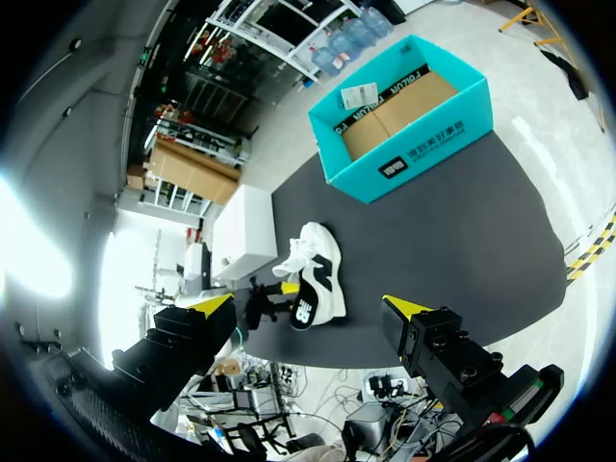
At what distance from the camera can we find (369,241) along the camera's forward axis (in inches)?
19.40

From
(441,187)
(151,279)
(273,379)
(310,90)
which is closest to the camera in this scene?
(441,187)

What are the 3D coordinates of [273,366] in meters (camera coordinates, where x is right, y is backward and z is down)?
(-0.367, -1.719, 1.429)

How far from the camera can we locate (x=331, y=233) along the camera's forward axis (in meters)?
0.589

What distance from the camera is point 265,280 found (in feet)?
2.631

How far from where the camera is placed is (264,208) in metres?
0.822

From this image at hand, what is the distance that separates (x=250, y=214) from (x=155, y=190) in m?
4.970

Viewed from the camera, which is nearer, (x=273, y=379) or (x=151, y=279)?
(x=273, y=379)

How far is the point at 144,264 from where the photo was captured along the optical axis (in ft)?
10.988

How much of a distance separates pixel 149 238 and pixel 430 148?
5176 mm

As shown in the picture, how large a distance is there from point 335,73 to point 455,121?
2.454 metres

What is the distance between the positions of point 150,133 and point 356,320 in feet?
15.910

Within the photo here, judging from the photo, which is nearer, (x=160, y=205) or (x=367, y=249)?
(x=367, y=249)

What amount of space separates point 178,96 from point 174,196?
253.7 cm

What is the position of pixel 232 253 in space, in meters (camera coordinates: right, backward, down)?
(-0.346, -0.865, 0.119)

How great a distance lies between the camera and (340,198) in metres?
0.593

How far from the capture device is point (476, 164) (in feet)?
1.026

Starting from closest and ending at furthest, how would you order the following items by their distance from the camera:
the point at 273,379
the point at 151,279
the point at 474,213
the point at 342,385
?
the point at 474,213 → the point at 342,385 → the point at 273,379 → the point at 151,279

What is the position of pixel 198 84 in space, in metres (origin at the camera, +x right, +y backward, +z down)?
(-2.599, -3.376, -3.355)

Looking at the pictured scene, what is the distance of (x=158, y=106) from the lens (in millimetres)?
2216

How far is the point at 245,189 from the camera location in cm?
79.4

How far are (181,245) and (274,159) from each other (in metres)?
3.416

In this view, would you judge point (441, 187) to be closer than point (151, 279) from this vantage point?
Yes
